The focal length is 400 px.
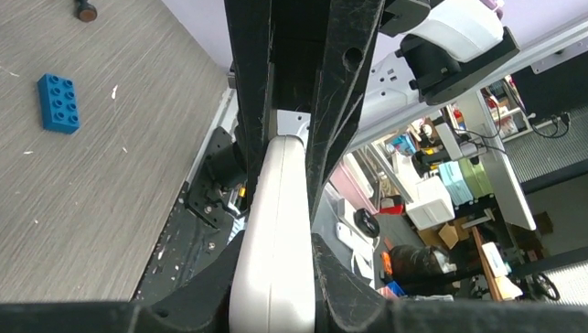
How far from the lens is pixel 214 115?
2.395 feet

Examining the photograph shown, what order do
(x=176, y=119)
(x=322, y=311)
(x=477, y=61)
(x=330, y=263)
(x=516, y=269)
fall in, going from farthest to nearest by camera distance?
(x=516, y=269) → (x=176, y=119) → (x=477, y=61) → (x=330, y=263) → (x=322, y=311)

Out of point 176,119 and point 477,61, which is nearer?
point 477,61

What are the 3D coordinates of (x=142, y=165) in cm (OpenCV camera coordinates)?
(-20.7, -0.2, 53.1)

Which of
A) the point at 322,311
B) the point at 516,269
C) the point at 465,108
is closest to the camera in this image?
the point at 322,311

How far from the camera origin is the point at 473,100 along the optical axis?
3.197ft

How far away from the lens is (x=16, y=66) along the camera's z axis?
0.44 meters

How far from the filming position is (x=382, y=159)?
1364 millimetres

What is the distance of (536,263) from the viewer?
3.74 meters

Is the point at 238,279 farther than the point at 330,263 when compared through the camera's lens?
No

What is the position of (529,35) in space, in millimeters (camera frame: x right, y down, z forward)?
(451, -250, 774)

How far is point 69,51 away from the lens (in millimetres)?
511

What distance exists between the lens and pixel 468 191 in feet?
15.16

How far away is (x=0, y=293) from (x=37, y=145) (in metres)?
0.16

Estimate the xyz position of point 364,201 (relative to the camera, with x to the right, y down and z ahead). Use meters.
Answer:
(0.187, 0.095, 1.056)

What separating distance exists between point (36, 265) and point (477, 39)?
0.50 meters

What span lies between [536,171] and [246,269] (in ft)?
17.83

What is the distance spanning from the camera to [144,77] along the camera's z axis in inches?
24.19

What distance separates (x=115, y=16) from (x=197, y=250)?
384mm

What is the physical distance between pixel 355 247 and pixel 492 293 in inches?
90.22

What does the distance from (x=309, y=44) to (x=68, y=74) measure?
424mm

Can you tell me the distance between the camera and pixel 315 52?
196 mm
